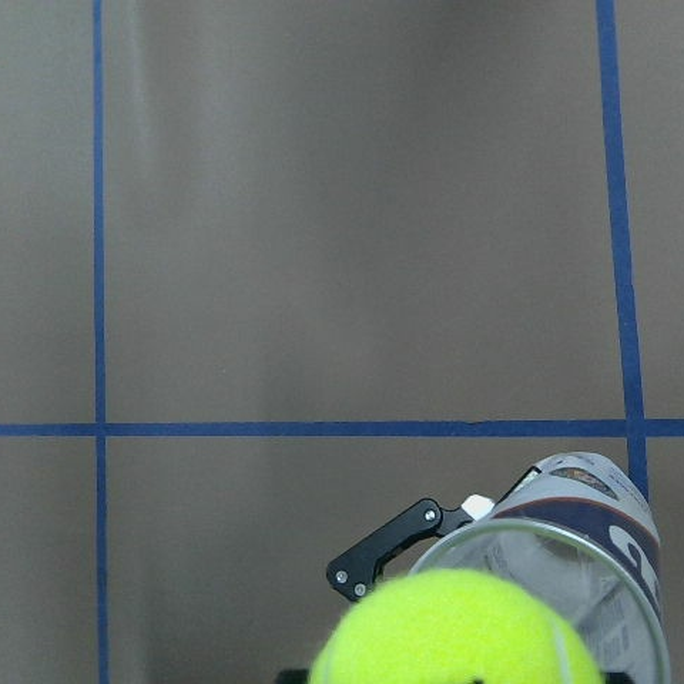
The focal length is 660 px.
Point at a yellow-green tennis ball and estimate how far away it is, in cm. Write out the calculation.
Pixel: (435, 626)
Opposite edges: (337, 627), (570, 627)
Apparent size = 570 - 337 = 233 px
Real size ≈ 4.6 cm
Distance from the camera = focal length · real size / apparent size = 660 · 4.6 / 233 = 13.0 cm
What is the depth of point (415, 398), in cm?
42.4
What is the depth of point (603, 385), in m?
0.38
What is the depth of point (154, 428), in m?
0.50
